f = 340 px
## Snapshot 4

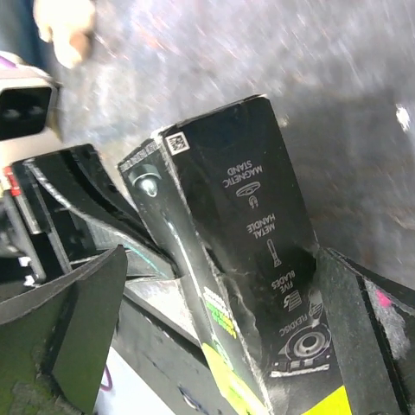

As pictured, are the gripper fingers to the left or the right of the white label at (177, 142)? right
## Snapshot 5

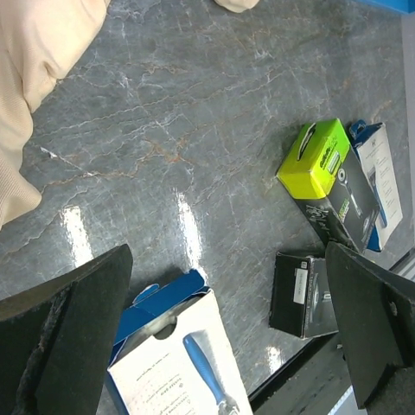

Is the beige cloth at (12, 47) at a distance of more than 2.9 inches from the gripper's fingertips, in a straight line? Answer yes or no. yes
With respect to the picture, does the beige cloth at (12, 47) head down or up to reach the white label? down
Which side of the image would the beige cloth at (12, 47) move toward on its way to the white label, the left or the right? right
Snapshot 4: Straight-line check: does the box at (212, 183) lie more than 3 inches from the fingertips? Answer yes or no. no
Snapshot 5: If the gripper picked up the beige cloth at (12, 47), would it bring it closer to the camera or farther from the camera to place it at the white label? farther
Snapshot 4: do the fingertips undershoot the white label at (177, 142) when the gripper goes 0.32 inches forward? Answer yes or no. yes
